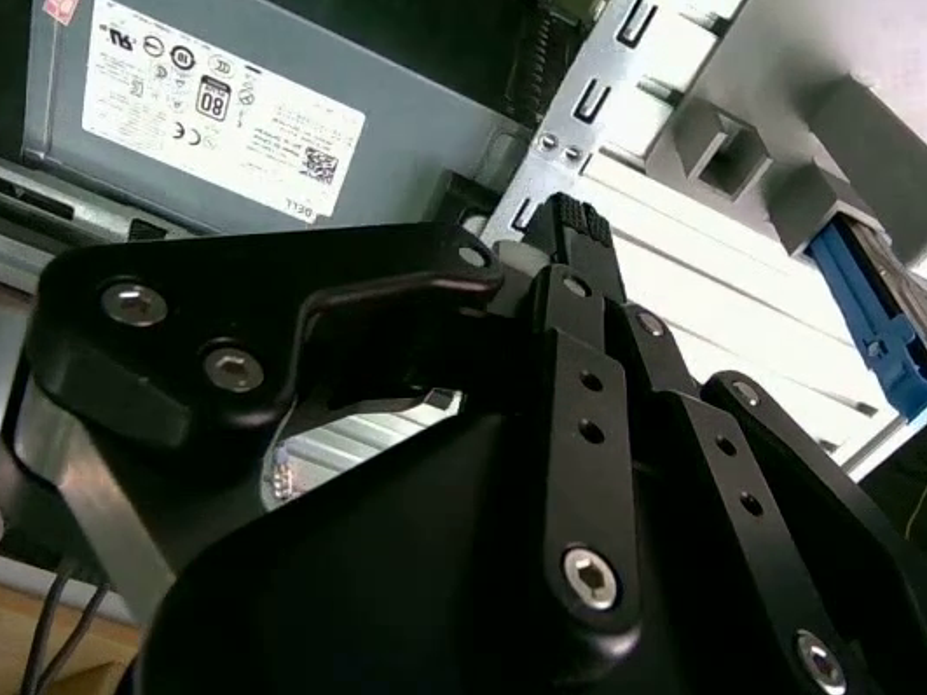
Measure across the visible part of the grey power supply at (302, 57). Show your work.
Actual size ~ 13.9 cm
Edge pixels: (32, 40), (513, 72)
Size in the image = sqrt((513 - 32)**2 + (72 - 40)**2) = 482 px
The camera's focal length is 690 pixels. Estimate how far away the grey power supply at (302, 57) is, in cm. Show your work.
Distance from the camera = focal length * actual size / size in the image = 690 * 13.9 / 482 = 19.9 cm
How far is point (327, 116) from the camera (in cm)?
20.0
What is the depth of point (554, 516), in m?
0.069
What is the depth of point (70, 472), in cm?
7.2
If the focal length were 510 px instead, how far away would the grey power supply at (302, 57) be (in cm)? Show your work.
Distance from the camera = focal length * actual size / size in the image = 510 * 13.9 / 482 = 14.7 cm
